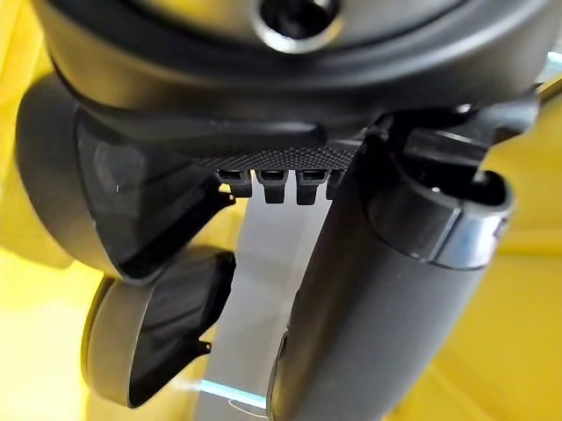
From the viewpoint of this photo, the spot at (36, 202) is 12.3 cm away.
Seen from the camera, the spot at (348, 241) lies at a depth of 6.1 cm.
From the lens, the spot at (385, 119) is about 5.6 cm away.
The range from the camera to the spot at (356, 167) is 6.2 cm.
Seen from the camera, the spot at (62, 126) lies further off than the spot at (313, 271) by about 4.4 cm.
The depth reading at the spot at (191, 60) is 4.7 cm.
